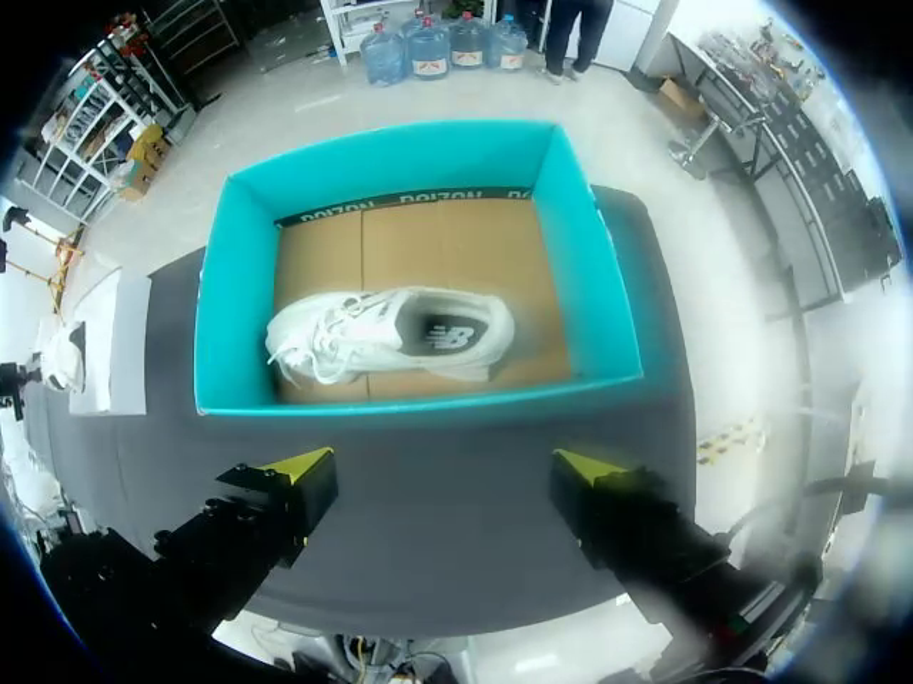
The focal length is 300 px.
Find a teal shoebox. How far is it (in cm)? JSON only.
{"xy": [422, 163], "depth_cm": 31.8}
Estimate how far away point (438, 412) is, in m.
0.36
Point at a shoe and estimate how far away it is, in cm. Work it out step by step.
Position in the image: (331, 338)
Edge pixels: (389, 291), (390, 370)
Size in the image = √((390 - 389)² + (370 - 291)²) = 79 px
Actual size ≈ 7.1 cm
Distance from the camera = focal length × actual size / size in the image = 300 × 7.1 / 79 = 27.0 cm
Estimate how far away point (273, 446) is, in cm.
35.6
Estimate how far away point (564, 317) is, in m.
0.36
